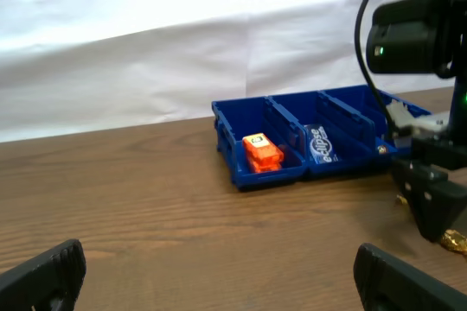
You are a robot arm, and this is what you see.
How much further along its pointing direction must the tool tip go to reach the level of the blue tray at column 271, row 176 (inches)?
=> 10.3 inches more.
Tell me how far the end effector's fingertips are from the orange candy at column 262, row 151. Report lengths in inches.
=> Looks like 12.4 inches.
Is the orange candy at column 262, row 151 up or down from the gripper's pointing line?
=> Move down.
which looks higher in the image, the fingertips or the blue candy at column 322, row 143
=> In the image, the blue candy at column 322, row 143 appears higher than the fingertips.
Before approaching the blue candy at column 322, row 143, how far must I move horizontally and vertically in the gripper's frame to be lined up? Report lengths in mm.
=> It's 142 millimetres to the right and 97 millimetres down in the gripper's frame.
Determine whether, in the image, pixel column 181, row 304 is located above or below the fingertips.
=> In the image, pixel column 181, row 304 is below the fingertips.
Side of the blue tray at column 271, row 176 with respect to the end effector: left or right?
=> Right, judging by the image.
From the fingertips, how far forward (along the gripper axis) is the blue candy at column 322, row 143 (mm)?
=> 324 millimetres from the fingertips.
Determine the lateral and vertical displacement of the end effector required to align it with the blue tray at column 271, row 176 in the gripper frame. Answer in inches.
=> In the tool frame, pointing the fingers straight at the blue tray at column 271, row 176 calls for a shift of 2.4 inches to the right and 4.8 inches down.
